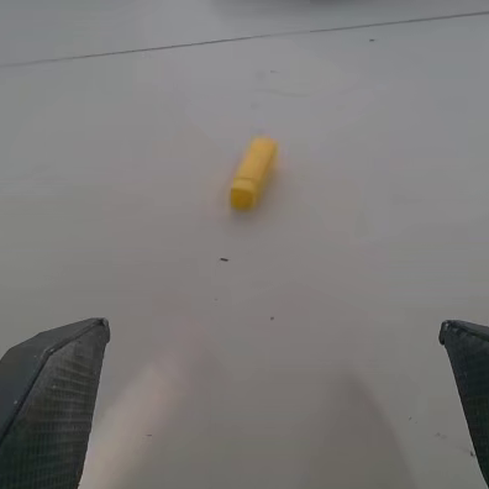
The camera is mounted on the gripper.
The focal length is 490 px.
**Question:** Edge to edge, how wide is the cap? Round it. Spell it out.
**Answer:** one centimetre

